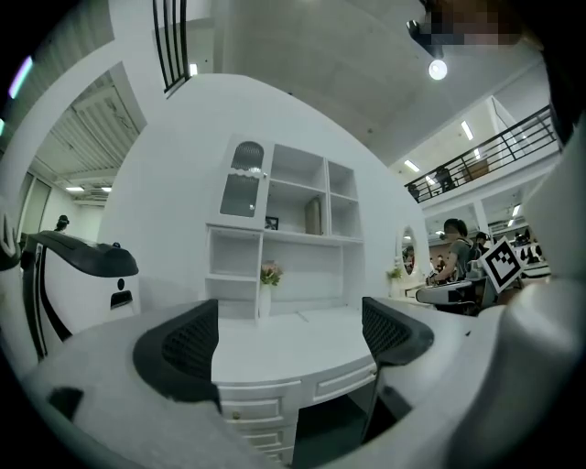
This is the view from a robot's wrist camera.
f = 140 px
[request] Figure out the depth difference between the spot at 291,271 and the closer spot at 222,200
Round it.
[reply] Roughly 29 cm.
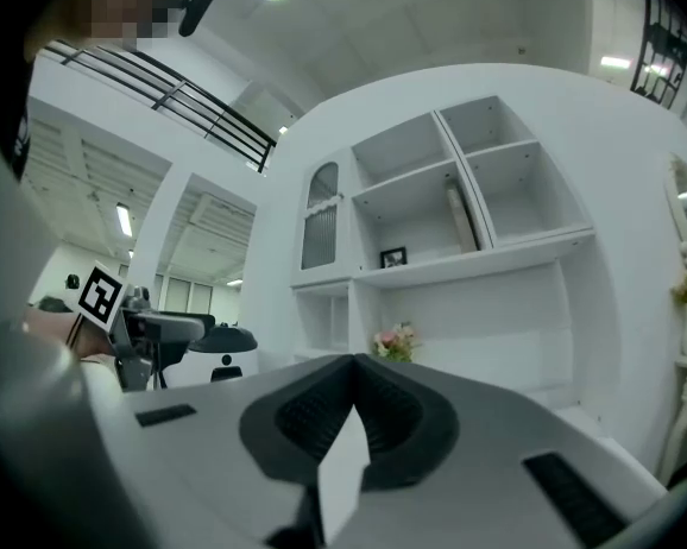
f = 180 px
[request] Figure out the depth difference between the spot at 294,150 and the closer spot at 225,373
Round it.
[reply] Roughly 96 cm.
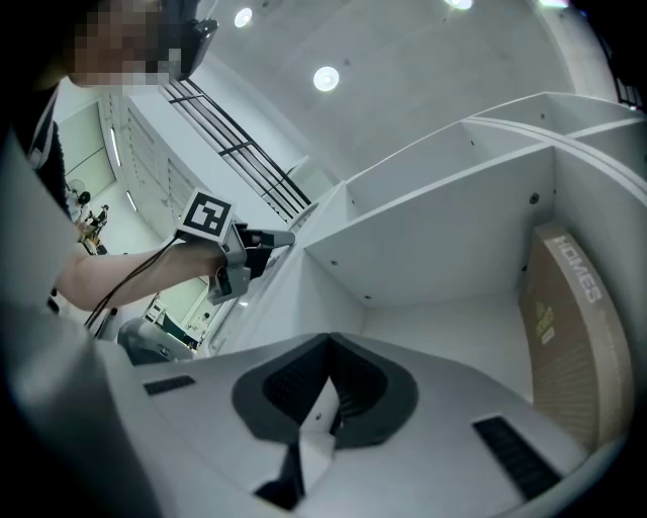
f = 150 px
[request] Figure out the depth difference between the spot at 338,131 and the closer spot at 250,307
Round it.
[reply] Roughly 302 cm.
